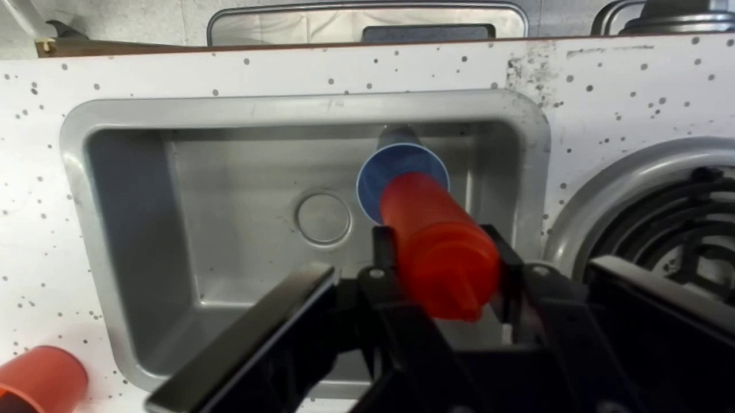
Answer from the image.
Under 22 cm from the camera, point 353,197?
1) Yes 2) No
2
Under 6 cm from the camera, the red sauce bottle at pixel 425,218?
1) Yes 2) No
2
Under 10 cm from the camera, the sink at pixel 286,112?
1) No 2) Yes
1
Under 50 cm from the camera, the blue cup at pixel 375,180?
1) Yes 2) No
1
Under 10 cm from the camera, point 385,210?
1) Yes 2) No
2
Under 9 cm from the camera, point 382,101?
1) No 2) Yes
1
